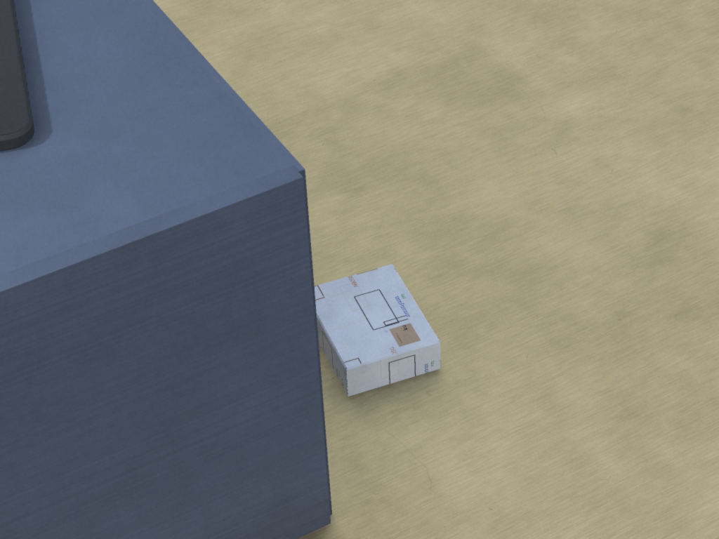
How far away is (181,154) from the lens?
792 millimetres

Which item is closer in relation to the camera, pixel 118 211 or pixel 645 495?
pixel 118 211

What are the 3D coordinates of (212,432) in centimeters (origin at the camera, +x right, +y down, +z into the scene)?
(-6.9, 7.6, 84.1)

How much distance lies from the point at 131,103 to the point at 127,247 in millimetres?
100

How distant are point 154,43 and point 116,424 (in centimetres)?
18.5

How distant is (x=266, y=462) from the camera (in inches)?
34.35

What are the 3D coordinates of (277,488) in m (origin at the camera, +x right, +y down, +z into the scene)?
(-0.040, 0.108, 0.888)

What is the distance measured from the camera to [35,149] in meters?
0.800

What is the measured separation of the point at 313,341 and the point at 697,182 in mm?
376

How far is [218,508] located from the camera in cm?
87.4

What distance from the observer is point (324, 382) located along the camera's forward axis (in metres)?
1.003

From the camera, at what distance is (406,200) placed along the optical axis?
3.675ft

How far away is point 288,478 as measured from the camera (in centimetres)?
88.8

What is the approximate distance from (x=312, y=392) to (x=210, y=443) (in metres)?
0.055

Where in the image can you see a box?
(373, 330)

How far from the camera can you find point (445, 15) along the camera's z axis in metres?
1.273

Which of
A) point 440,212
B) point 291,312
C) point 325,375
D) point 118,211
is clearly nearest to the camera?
point 118,211

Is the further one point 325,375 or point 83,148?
point 325,375
